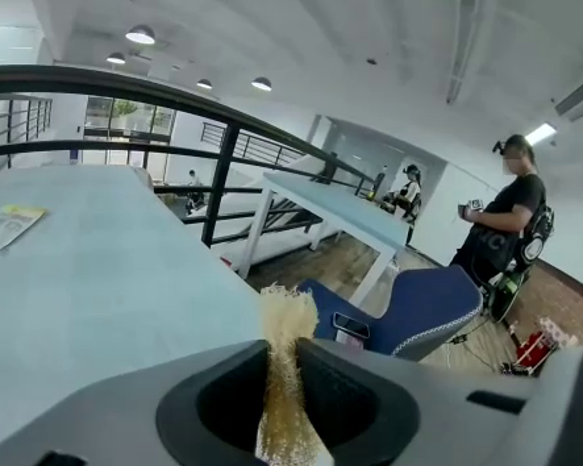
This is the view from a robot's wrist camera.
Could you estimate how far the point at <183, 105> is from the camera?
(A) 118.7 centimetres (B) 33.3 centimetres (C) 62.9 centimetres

(C)

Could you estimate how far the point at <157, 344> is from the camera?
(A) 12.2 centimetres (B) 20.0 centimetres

(A)

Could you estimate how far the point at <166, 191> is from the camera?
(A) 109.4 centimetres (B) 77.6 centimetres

(B)

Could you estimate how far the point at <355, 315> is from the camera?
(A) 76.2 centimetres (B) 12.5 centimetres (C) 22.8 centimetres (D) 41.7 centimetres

(A)

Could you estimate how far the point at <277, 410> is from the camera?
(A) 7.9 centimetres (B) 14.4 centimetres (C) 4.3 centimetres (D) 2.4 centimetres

(A)

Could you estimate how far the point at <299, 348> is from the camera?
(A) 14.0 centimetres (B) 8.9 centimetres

(B)

